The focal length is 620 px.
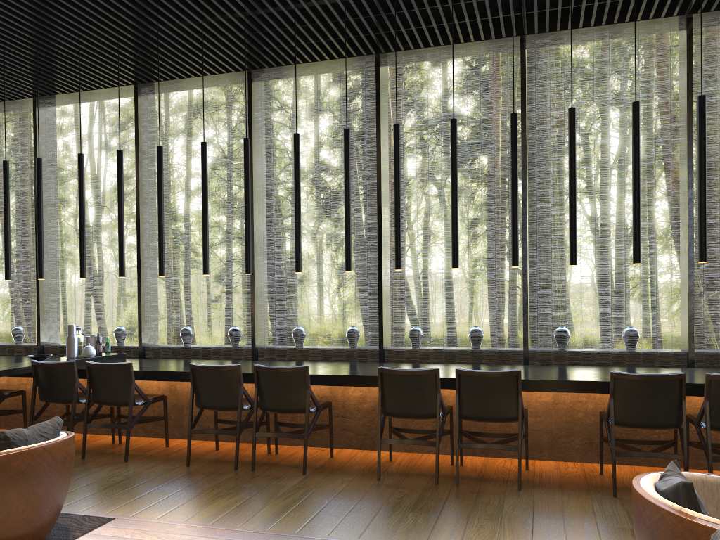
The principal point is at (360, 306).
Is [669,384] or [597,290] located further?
[597,290]

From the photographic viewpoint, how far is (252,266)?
7.07 metres

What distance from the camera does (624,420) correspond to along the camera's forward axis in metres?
4.21

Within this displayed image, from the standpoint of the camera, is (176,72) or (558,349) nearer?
(558,349)

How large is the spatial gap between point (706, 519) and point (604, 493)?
2239mm

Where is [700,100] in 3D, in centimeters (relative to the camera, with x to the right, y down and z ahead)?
(258, -157, 471)

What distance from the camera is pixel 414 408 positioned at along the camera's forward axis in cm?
460

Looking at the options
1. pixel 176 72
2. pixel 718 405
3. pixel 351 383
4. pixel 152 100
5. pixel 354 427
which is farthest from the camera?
pixel 152 100

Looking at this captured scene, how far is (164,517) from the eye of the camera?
3.84 meters

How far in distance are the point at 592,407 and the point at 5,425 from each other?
19.2 feet

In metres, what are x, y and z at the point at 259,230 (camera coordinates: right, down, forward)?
(-1.17, -0.88, 7.19)

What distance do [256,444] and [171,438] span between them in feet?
3.03

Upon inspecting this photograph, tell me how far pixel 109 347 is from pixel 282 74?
3.63m

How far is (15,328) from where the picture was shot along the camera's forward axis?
26.8ft

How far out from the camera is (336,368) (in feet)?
18.8

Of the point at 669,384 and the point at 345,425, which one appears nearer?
the point at 669,384

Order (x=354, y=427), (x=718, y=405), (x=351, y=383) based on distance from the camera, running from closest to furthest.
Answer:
(x=718, y=405) < (x=351, y=383) < (x=354, y=427)

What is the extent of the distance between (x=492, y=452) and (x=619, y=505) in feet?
4.40

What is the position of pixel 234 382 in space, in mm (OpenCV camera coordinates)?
(-1007, 604, 4993)

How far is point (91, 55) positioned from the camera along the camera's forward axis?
6593 mm

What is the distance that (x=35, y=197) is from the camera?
791cm

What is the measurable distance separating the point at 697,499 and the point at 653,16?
527 cm

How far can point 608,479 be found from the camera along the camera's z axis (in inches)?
178
